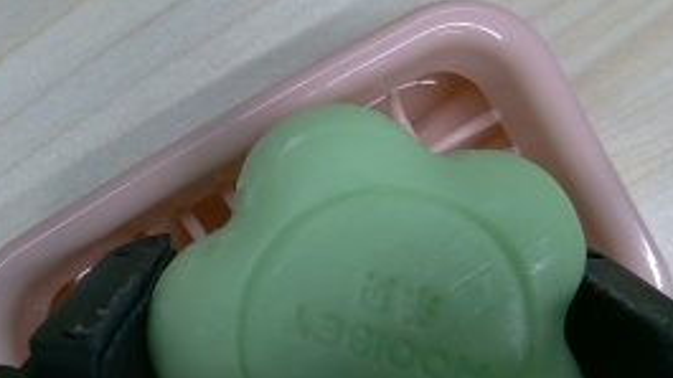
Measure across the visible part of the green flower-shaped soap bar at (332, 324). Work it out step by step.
True span: about 5.6 cm
Edges: (150, 327), (562, 321)
Span in the image = sqrt((562 - 150)^2 + (327 - 321)^2) = 412 px
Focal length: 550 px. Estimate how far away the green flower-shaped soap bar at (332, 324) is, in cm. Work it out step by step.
Depth = focal length * true span / span in the image = 550 * 5.6 / 412 = 7.5 cm
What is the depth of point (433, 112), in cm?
12.5
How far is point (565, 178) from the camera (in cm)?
11.0
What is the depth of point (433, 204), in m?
0.070
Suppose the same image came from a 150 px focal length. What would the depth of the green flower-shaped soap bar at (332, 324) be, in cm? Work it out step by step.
Depth = focal length * true span / span in the image = 150 * 5.6 / 412 = 2.0 cm
